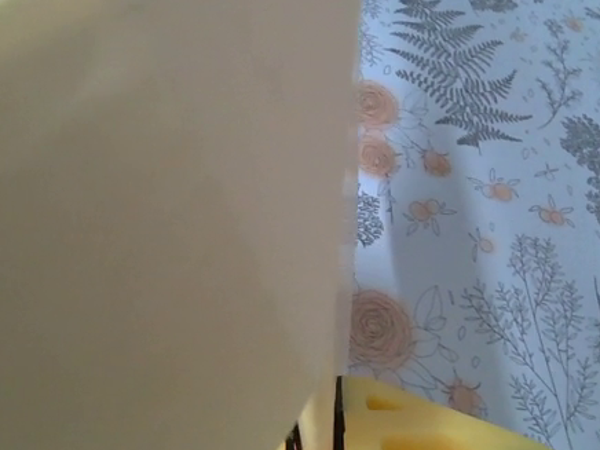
### Tell me how far into the scene point x=414, y=236 sits, measured from the camera.
Approx. 29.9 centimeters

### Nearer to camera: point x=491, y=355, or point x=384, y=146?
Point x=491, y=355

### Depth estimate for point x=491, y=59, please.
Approx. 38.9 centimeters

### What depth does the camera see point x=595, y=193 at?
Approx. 34.6 centimeters

